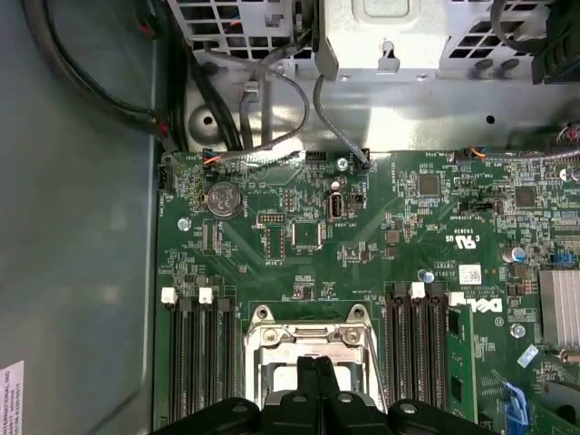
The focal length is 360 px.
Query: Tell me how far into the scene the green motherboard at pixel (299,236) sits, measured from the camera.
Result: About 0.213 m
Query: How far apart are the surface at (40,314) and the green motherboard at pixel (299,236) in real space, point to point?
Result: About 0.132 m
Query: Is it the surface at (563,59) or the surface at (32,83) that's closer to the camera?
Result: The surface at (32,83)
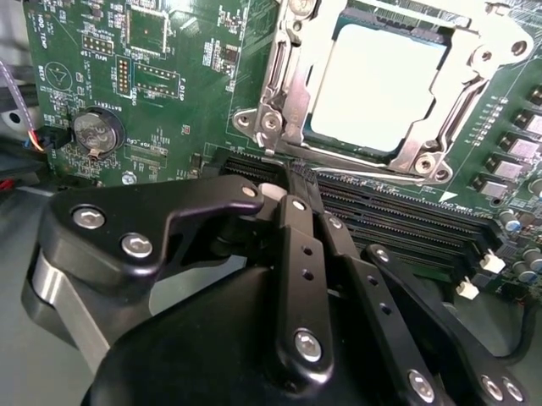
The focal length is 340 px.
Query: Tell me how far into the scene the surface at (36,72) sits, measured from the camera.
Result: About 0.149 m
Query: How far apart are the green motherboard at pixel (170,101) and the thin metal lever at pixel (378,175) in real space, point to point?
Result: About 0.101 m
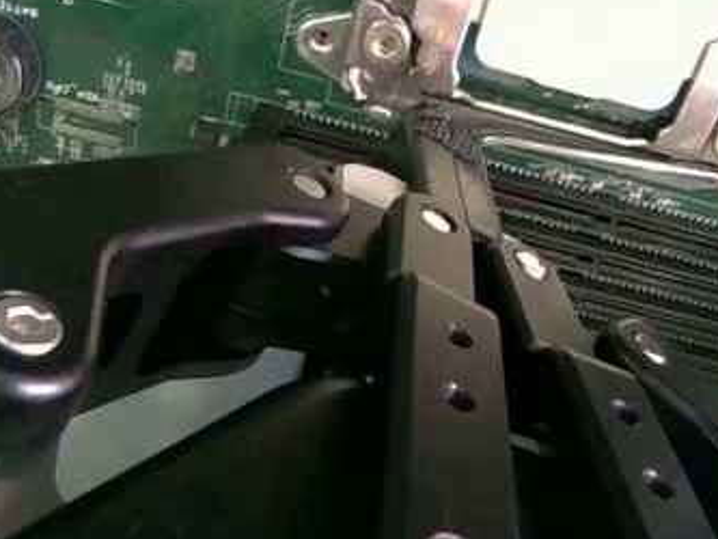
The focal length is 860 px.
Query: Tell me how far into the scene the surface at (641,348) sits, measured from the camera.
Result: About 0.123 m
Query: How far apart are the surface at (115,26) and the surface at (48,311) in real space, point to point?
Result: About 0.105 m
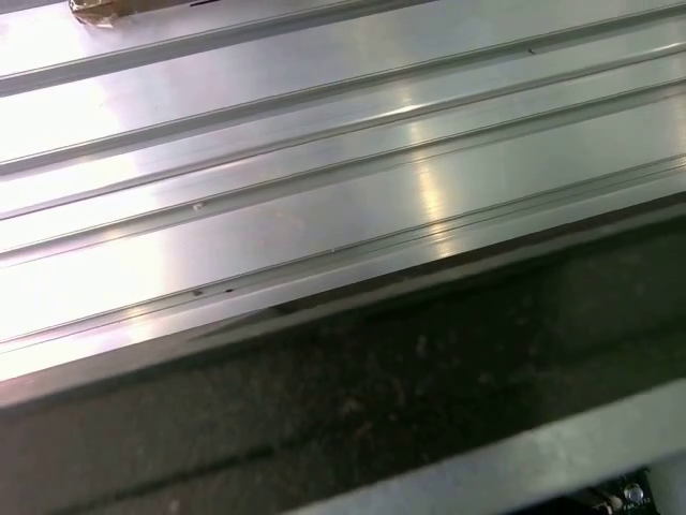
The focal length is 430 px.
Query: Tell me how far into the scene the ribbed table at pixel (323,161) sits, measured from the camera.
Result: About 0.210 m
Query: How far apart are the surface at (318,174) and the ribbed table at pixel (323,161) in real space, point to point?
Result: About 0.007 m
